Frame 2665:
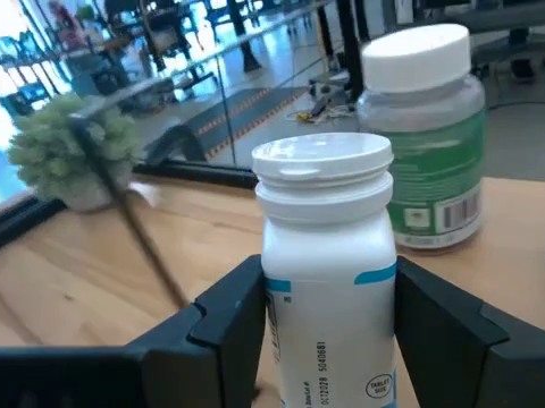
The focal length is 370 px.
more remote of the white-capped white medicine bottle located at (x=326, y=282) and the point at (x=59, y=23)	The point at (x=59, y=23).
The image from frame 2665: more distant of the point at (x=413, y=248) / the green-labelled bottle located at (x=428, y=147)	The point at (x=413, y=248).
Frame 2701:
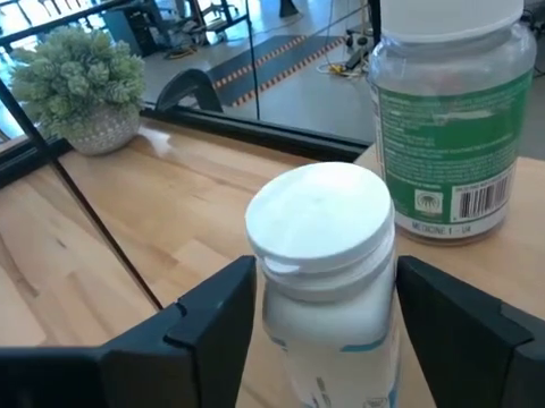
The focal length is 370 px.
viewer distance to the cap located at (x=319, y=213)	9.3 cm.
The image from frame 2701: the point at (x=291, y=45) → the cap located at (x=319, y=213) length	369.2 cm.
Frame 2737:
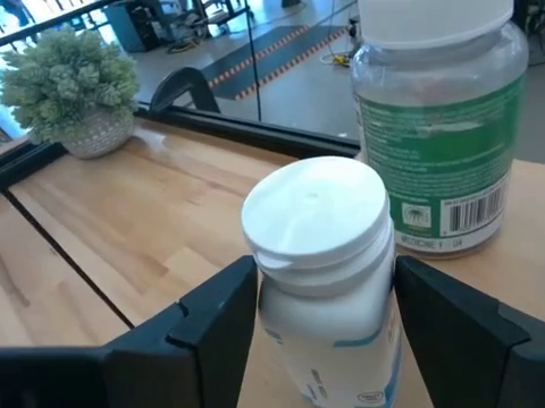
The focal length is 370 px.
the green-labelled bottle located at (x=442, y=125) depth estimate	12.3 cm.
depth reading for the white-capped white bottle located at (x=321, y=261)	8.4 cm.
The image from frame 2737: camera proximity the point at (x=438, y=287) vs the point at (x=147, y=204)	The point at (x=438, y=287).
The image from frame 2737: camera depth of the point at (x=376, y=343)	9.5 cm.
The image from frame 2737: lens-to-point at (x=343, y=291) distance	8.9 cm.
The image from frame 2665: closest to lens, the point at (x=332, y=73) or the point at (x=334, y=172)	The point at (x=334, y=172).
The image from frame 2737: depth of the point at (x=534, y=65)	195.0 cm.
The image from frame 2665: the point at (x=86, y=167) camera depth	44.5 cm.
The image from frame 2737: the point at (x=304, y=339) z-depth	9.4 cm.
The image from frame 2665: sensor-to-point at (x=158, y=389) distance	4.1 cm.
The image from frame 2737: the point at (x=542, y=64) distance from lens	193.7 cm.
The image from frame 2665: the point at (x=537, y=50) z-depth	219.3 cm.
